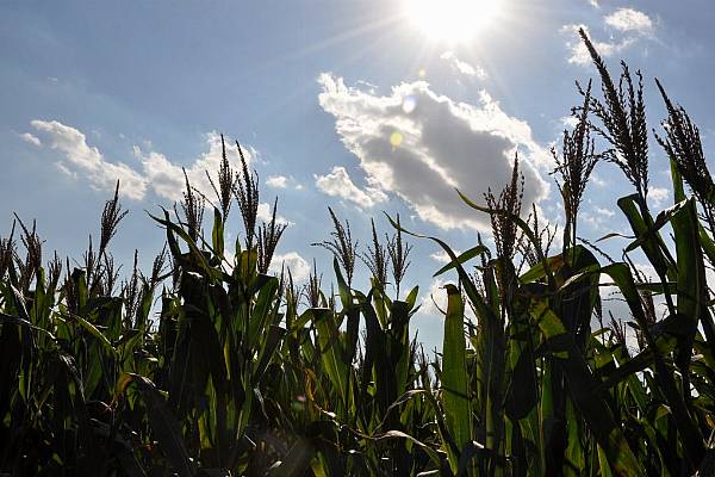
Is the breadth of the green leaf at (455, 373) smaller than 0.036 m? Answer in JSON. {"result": false}
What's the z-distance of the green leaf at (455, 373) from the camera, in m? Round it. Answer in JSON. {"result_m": 2.4}
